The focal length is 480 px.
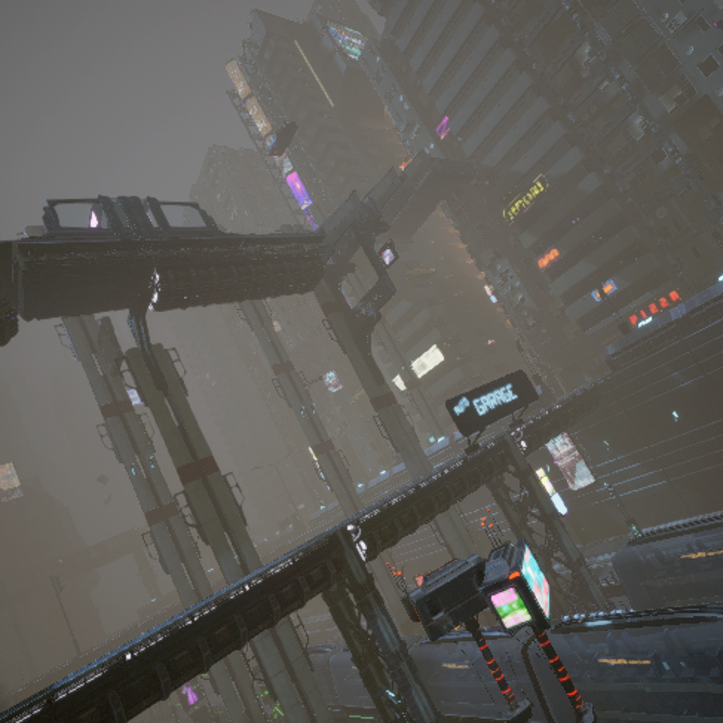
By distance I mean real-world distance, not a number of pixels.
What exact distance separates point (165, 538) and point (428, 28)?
56501 millimetres

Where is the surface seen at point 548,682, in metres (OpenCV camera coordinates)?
(7.11, 12.18, 16.85)

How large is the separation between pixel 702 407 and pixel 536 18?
40.2 m

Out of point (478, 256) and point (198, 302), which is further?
point (478, 256)

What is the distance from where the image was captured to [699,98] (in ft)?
128

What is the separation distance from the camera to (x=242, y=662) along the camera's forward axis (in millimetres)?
33248

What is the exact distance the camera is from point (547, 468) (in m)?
41.6

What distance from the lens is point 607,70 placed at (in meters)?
41.9

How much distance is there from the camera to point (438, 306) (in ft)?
214

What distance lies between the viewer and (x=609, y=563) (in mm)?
33177

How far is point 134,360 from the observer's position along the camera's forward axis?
29587mm

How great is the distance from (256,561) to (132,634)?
45.3m

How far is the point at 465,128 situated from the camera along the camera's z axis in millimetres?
52452

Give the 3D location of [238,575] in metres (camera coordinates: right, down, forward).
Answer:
(-6.88, 12.09, 26.29)

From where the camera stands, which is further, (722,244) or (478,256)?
(478,256)

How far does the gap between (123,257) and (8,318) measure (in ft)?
19.8

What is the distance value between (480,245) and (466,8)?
75.2ft

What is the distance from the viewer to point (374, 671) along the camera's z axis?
20342 millimetres

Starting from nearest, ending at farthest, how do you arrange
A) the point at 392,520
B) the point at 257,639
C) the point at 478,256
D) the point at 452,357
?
the point at 392,520, the point at 257,639, the point at 478,256, the point at 452,357

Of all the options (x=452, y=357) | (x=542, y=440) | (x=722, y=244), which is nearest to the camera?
(x=542, y=440)

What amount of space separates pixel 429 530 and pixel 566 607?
26.9 metres

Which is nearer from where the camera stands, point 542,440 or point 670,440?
point 542,440

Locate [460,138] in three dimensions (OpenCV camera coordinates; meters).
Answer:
(11.56, -25.32, 55.96)
